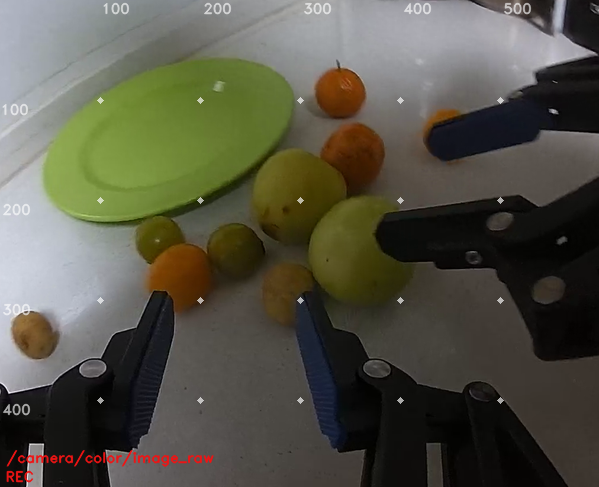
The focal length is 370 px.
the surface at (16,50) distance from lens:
233 mm.
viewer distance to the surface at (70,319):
183 mm.
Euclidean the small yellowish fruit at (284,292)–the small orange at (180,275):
52 mm.
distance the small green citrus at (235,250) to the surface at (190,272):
25 mm.
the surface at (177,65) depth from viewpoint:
334 mm.
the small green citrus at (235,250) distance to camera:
181 mm.
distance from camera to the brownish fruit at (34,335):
155 mm.
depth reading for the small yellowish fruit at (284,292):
163 mm.
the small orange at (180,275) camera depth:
170 mm.
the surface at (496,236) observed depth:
84 mm.
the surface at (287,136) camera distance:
271 mm.
